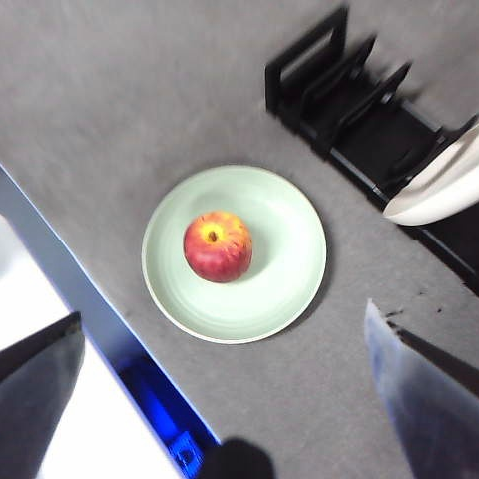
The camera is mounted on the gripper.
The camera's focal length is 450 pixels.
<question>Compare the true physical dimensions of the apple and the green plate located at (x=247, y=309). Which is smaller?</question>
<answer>The apple</answer>
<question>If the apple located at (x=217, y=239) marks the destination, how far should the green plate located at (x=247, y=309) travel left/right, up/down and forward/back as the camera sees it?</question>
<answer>1.3 in to the left, 2.9 in up, 1.4 in back</answer>
